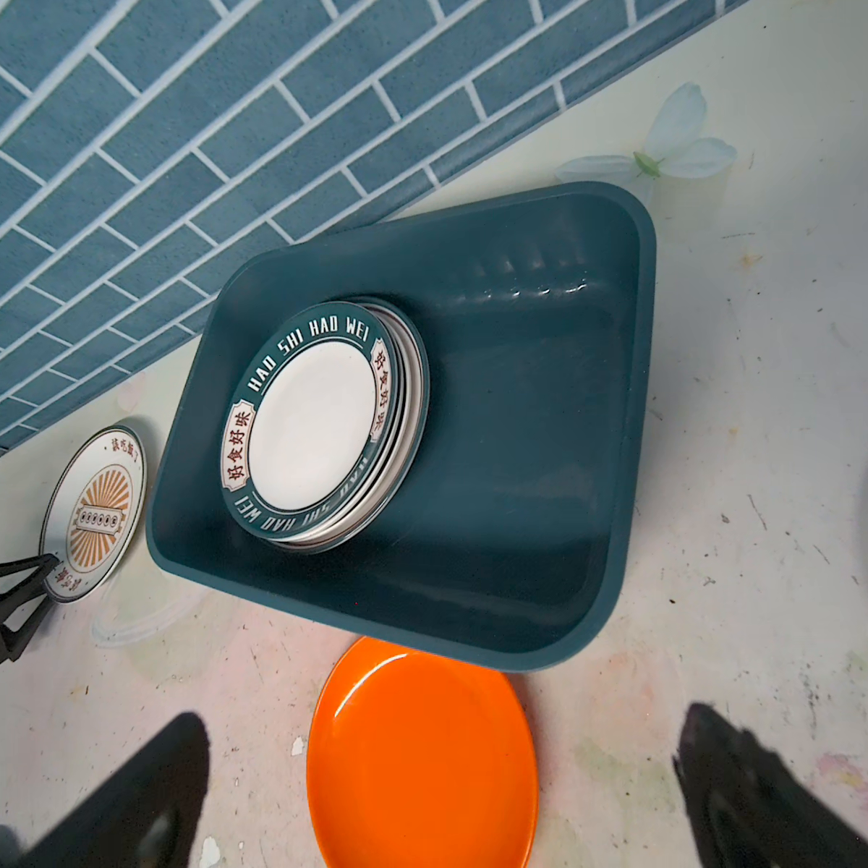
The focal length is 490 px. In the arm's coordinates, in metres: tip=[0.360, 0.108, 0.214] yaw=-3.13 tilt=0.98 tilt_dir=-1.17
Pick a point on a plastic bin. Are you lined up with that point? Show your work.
Plastic bin: at (526, 466)
Where the gripper would land, going straight down: (618, 697)
Gap right in the picture ≈ -0.036 m
Gap up in the picture ≈ 0.126 m
Picture right, in the arm's axes = (cos(yaw), sin(yaw)) = (cos(-3.13), sin(-3.13)) = (-1.000, -0.012)
Picture up, in the arm's axes = (-sin(yaw), cos(yaw)) = (0.012, -1.000)
Move = gap right × picture right + gap up × picture up = -0.036 × (-1.000, -0.012) + 0.126 × (0.012, -1.000) = (0.038, -0.126) m
Goal = tip + move = (0.360, 0.108) + (0.038, -0.126) = (0.398, -0.018) m
Length of the move = √(0.038² + (-0.126)²) = 0.132 m
Lined up (within 0.02 m)? 0.132 ≥ 0.02, so no
